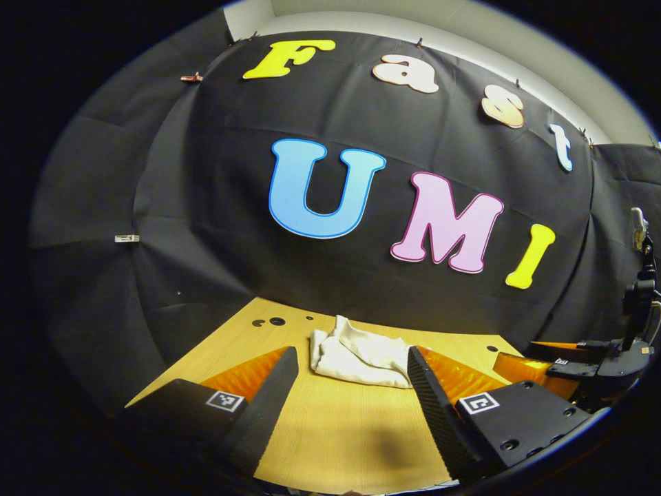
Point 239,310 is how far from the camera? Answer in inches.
28 inches.

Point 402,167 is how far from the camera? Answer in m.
0.56 meters.

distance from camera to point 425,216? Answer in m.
0.59 meters.

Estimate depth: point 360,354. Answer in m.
0.52 meters.

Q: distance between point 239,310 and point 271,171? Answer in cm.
53 centimeters.

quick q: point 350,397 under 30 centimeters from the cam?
No.

